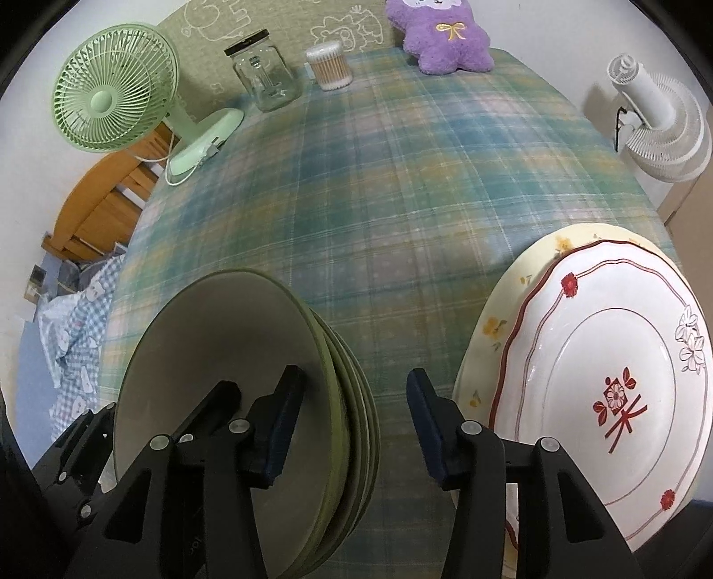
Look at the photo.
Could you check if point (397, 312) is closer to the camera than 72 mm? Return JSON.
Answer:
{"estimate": false}
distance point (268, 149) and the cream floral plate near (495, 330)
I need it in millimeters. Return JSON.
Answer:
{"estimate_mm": 322}
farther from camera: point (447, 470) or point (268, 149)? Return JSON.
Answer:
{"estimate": "point (268, 149)"}
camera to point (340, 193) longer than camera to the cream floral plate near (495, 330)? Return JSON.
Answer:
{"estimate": true}
